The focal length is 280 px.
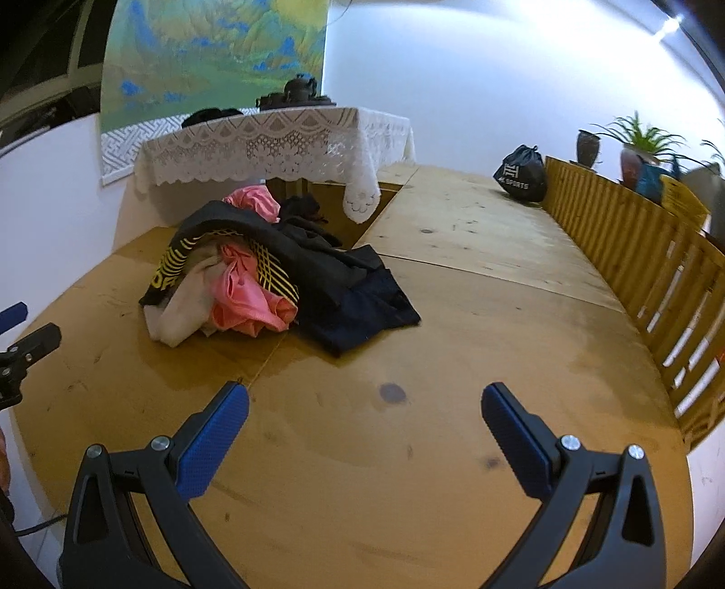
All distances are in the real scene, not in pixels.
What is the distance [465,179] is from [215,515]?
1.710 m

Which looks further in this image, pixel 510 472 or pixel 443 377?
pixel 443 377

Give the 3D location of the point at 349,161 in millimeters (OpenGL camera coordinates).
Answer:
(-27, 254, -459)

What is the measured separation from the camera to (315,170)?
487 mm

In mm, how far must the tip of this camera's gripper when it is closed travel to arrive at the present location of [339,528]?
169

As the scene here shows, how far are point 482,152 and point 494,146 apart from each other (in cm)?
9.2

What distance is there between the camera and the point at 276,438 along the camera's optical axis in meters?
0.250

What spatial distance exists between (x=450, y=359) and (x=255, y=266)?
274mm

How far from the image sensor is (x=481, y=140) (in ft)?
4.698

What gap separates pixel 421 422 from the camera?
0.276 metres

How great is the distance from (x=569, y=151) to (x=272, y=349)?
1993mm

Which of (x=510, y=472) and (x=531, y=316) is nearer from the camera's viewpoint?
(x=510, y=472)

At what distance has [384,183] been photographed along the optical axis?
1152 millimetres

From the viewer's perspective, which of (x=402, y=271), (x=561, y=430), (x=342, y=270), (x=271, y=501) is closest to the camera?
(x=271, y=501)

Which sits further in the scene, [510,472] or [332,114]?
[332,114]

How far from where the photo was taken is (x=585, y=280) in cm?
56.0

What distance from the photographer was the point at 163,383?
278 mm

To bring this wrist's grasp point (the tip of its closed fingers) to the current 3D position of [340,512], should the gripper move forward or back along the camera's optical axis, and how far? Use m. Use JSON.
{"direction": "forward", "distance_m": 0.065}

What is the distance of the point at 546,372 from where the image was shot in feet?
1.076

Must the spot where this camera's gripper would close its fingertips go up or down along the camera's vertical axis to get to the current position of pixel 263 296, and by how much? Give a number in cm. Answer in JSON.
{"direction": "up", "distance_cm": 4.3}

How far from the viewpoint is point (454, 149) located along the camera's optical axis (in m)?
1.526

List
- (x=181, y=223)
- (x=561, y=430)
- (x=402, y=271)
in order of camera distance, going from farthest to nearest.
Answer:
1. (x=181, y=223)
2. (x=402, y=271)
3. (x=561, y=430)

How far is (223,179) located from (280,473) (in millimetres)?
618

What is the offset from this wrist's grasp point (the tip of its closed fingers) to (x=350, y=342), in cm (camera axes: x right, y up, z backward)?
(-1.8, -1.5, -21.9)

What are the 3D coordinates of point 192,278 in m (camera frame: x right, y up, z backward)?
(-0.225, 0.031, -0.315)

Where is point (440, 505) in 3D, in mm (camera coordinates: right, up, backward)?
(69, -187, -199)

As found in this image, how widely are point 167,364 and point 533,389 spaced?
491 mm
